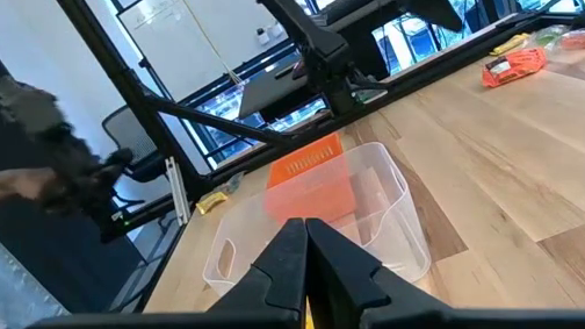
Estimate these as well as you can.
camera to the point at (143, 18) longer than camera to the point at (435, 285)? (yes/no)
Yes
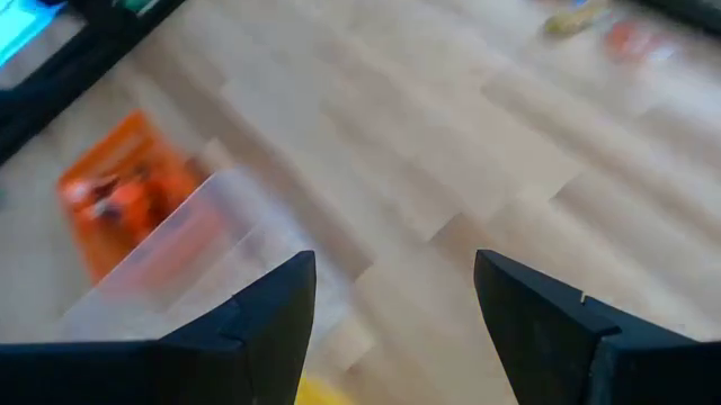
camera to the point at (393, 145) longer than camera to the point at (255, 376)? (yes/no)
Yes
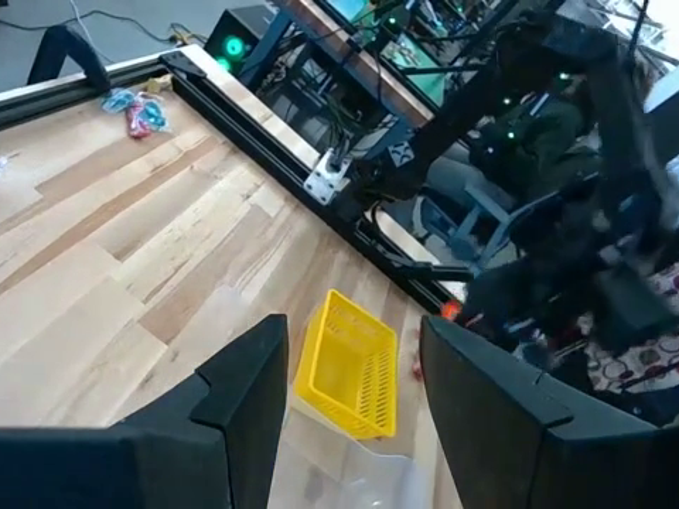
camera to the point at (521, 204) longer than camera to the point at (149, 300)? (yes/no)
Yes
